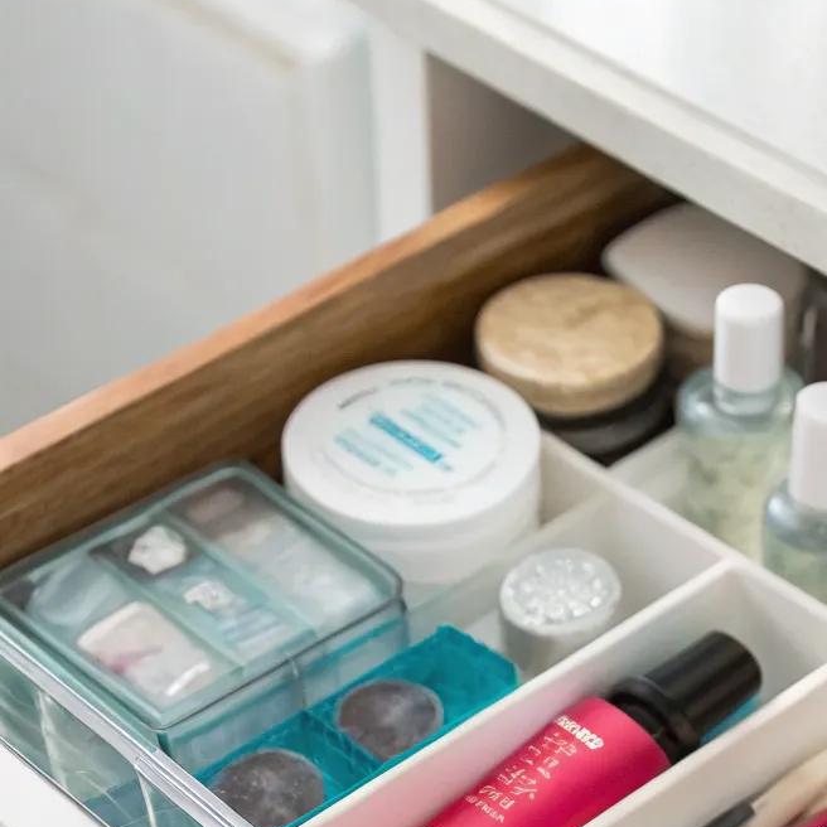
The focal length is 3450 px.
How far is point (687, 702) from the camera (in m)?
0.846
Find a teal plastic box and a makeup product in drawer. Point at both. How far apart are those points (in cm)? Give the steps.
Teal plastic box: at (361, 730), depth ≈ 85.3 cm
Makeup product in drawer: at (557, 784), depth ≈ 82.8 cm
Difference in the image plane ≈ 5.1 cm
Depth difference = 85.3 - 82.8 = 2.5 cm
Straight-line distance = sqrt(difference in the image plane^2 + depth difference^2) = sqrt(5.1^2 + 2.5^2) = 5.7 cm
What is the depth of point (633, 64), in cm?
92.5
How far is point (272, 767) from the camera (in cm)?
84.0
